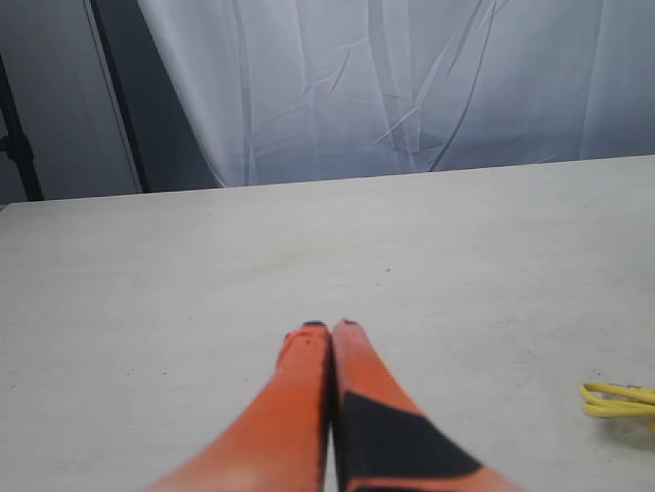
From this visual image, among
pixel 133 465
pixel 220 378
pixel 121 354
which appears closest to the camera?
pixel 133 465

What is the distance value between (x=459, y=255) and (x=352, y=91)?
0.338 m

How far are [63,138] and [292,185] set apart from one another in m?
0.552

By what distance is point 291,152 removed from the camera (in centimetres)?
77.8

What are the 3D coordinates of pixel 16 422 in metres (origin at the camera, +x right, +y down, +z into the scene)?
(-0.220, 0.142, 0.362)

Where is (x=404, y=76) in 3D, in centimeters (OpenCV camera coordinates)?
(11.5, -21.2, 73.2)

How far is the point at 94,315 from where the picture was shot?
0.469 m

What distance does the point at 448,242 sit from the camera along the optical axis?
0.531 meters

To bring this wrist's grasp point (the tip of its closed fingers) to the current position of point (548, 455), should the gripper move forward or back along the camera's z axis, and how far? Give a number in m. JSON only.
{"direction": "forward", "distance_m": 0.187}

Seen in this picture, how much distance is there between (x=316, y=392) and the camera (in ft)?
0.279

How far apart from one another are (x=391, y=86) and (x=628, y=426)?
0.540 metres

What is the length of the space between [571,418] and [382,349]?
0.445ft

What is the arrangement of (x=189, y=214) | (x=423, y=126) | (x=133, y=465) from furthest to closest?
(x=423, y=126), (x=189, y=214), (x=133, y=465)

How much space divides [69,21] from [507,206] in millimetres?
804

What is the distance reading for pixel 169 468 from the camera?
0.319 m

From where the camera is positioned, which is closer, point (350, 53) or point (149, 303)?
point (149, 303)

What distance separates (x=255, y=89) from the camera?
2.411 feet

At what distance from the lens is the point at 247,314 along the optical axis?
0.450m

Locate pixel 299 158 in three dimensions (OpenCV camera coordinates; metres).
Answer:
(-0.041, -0.101, 0.784)

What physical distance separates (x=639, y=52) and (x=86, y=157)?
970mm

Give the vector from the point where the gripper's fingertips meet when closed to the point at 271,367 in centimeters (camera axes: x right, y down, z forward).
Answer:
(-4.3, 7.9, 27.0)

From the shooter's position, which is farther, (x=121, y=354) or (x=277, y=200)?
(x=277, y=200)

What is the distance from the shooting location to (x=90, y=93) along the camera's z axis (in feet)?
3.146

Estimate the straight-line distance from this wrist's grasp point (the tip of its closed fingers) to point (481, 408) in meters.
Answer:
0.260

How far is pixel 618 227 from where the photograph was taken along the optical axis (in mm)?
532

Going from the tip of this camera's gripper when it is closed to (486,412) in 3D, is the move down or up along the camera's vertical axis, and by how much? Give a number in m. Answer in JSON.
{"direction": "down", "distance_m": 0.094}

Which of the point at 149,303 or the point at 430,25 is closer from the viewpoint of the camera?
the point at 149,303
